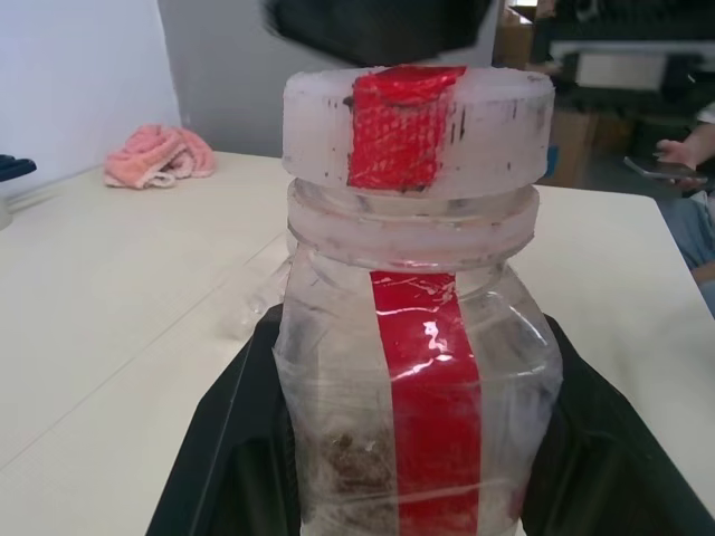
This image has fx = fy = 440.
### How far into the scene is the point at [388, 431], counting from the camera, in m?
About 0.059 m.

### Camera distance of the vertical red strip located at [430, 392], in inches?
About 2.3 in.

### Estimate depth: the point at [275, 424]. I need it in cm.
About 6.0 cm.

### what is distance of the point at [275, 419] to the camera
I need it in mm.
About 61 mm.

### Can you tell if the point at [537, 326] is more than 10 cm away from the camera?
No.

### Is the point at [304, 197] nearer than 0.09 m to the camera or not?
Yes.

